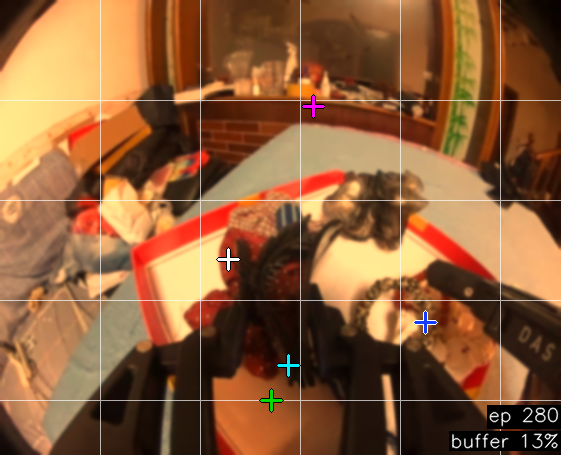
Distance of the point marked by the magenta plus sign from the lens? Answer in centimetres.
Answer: 70.4
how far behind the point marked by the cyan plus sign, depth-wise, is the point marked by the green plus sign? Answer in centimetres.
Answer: 2.3
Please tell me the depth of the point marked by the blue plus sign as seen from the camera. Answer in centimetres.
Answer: 10.7
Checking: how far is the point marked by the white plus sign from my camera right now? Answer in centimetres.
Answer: 14.2
